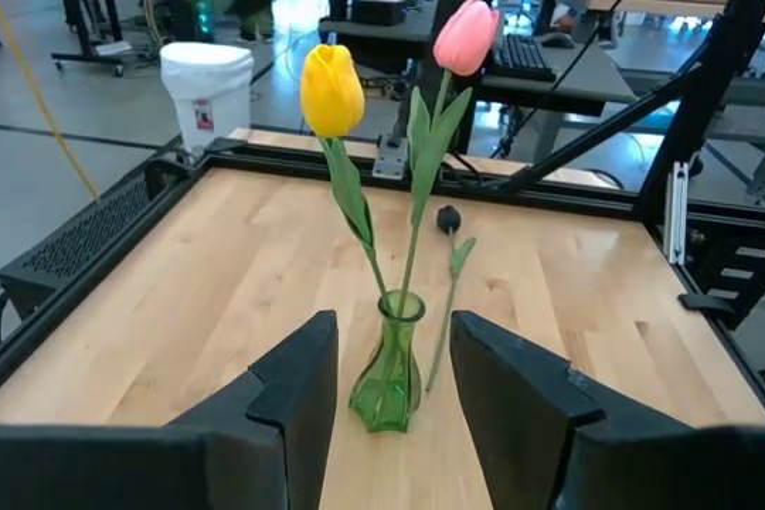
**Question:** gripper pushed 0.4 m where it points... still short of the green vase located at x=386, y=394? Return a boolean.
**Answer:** false

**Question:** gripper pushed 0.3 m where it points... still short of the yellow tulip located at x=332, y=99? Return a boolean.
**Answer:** false

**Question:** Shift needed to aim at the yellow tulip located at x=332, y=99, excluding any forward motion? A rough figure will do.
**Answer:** Shift it 0.02 m left and 0.05 m up.

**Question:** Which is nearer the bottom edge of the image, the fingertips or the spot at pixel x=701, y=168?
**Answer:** The fingertips are closer to the bottom edge than the spot at pixel x=701, y=168.

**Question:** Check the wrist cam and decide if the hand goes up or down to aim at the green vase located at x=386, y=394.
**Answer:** Shift down, then it points at the green vase located at x=386, y=394.

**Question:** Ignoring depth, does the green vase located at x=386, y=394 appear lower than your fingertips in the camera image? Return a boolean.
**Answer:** True.

